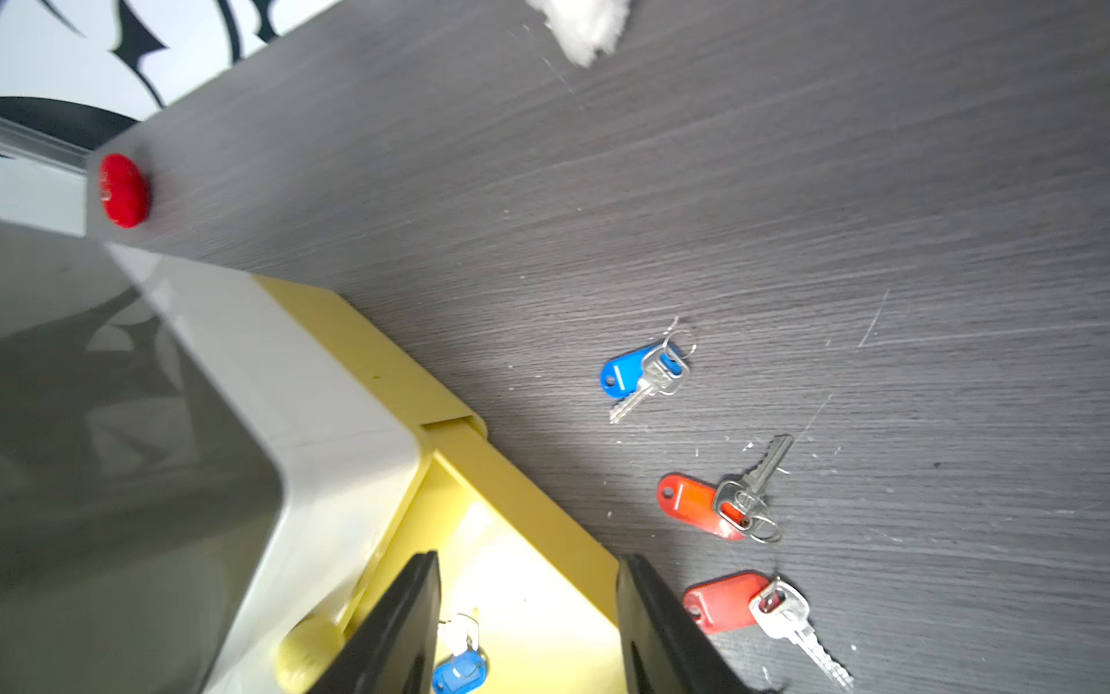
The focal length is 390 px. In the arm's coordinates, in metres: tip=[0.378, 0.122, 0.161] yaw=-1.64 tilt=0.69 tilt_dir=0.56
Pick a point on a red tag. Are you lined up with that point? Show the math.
Red tag: at (714, 601)
Spot straight below the gripper: (650, 463)
Gap right in the picture ≈ 0.033 m
Gap up in the picture ≈ -0.065 m
Picture right, in the arm's axes = (cos(yaw), sin(yaw)) = (cos(-1.64), sin(-1.64)) = (-0.069, -0.998)
Picture up, in the arm's axes = (-sin(yaw), cos(yaw)) = (0.998, -0.069)
Move = gap right × picture right + gap up × picture up = 0.033 × (-0.069, -0.998) + (-0.065) × (0.998, -0.069) = (-0.067, -0.028) m
Target = tip + move = (0.378, 0.122) + (-0.067, -0.028) = (0.311, 0.094) m
Distance to move = √((-0.067)² + (-0.028)²) = 0.073 m
Lined up (within 0.02 m)? 0.073 ≥ 0.02, so no
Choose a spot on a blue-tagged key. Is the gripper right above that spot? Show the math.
Blue-tagged key: at (622, 372)
Spot straight below the gripper: (650, 463)
Gap right in the picture ≈ -0.015 m
Gap up in the picture ≈ 0.050 m
Picture right, in the arm's axes = (cos(yaw), sin(yaw)) = (cos(-1.64), sin(-1.64)) = (-0.069, -0.998)
Picture up, in the arm's axes = (-sin(yaw), cos(yaw)) = (0.998, -0.069)
Move = gap right × picture right + gap up × picture up = -0.015 × (-0.069, -0.998) + 0.050 × (0.998, -0.069) = (0.051, 0.012) m
Target = tip + move = (0.378, 0.122) + (0.051, 0.012) = (0.429, 0.134) m
Distance to move = √(0.051² + 0.012²) = 0.052 m
Lined up (within 0.02 m)? 0.052 ≥ 0.02, so no
